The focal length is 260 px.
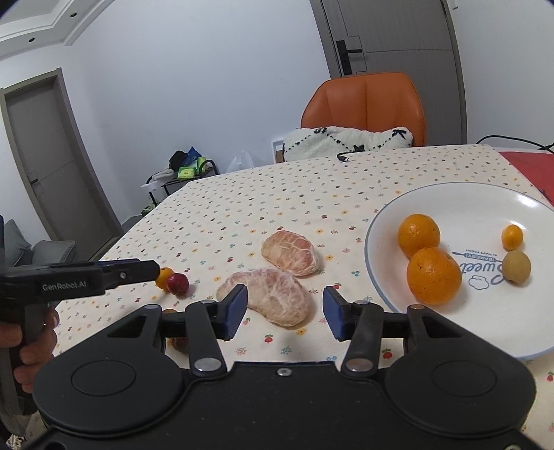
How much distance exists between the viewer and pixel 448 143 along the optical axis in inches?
56.57

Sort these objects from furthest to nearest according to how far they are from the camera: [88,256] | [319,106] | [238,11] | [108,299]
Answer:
[88,256], [238,11], [319,106], [108,299]

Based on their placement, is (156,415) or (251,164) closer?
(156,415)

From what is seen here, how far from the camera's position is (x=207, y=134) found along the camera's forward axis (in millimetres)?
1849

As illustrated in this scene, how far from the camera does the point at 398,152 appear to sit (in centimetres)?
45.5

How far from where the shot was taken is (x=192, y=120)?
180.8 cm

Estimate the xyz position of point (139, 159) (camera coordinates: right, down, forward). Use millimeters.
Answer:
(-1377, -665, 2127)

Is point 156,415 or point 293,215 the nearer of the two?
point 156,415

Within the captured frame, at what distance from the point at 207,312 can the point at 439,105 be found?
5.938 feet

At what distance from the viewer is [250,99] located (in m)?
1.634

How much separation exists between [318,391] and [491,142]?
5.212ft

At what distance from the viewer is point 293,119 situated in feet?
5.426

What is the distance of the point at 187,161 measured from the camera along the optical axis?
73.76 inches

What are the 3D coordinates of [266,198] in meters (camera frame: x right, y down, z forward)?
(-0.029, -0.049, 0.412)

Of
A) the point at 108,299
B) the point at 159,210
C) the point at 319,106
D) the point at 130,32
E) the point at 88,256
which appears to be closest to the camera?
the point at 108,299

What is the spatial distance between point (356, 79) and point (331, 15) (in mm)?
820

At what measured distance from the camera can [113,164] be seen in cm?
224.0

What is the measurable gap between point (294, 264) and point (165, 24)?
2.176m

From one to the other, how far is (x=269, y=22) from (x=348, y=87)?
38.65 inches

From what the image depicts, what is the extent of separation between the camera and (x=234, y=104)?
66.07 inches

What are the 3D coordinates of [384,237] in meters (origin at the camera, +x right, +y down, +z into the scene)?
(0.084, 0.007, 0.206)

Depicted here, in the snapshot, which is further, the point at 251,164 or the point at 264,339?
the point at 251,164

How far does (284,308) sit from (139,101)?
2.342m
